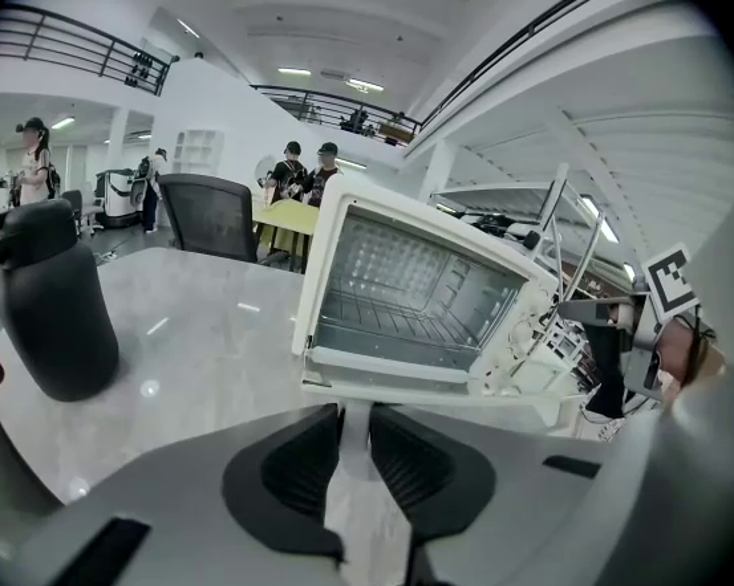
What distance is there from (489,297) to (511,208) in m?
2.005

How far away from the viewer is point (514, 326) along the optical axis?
0.318 meters

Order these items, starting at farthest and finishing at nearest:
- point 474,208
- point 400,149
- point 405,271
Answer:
point 400,149 → point 474,208 → point 405,271

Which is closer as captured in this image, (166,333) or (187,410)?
(187,410)

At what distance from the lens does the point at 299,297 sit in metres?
0.496

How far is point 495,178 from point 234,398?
466.4 cm

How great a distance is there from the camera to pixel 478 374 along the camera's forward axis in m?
0.360

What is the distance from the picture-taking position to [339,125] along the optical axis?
426.2cm

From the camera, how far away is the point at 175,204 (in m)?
0.598

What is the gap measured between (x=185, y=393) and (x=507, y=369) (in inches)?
21.45

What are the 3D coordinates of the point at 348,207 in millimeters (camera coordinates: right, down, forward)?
(-20, -98, 220)

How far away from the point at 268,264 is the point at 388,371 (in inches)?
32.69

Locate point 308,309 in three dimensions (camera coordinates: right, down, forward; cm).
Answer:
(-7.6, 2.1, 25.2)

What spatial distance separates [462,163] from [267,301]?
14.147ft

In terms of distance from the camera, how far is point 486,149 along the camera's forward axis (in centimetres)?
250.1

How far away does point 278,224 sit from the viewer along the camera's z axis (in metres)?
1.376

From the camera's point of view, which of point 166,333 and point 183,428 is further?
point 166,333

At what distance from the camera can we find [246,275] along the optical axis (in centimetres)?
50.8

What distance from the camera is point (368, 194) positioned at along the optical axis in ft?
0.674

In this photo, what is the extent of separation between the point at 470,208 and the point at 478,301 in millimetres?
2857

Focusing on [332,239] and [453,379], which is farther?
[453,379]

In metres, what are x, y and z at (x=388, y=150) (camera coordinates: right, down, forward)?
(0.551, -3.433, 4.331)

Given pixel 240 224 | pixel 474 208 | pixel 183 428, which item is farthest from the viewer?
pixel 474 208
